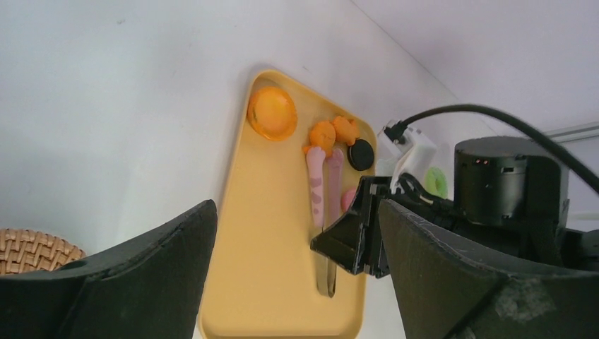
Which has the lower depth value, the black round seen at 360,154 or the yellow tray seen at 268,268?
The yellow tray.
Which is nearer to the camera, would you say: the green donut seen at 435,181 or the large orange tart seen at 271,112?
The large orange tart.
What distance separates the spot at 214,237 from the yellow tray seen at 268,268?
208 mm.
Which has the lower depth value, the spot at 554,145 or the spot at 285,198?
The spot at 554,145.
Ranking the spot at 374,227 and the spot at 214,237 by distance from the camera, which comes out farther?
The spot at 374,227.
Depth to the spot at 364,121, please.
461 mm.
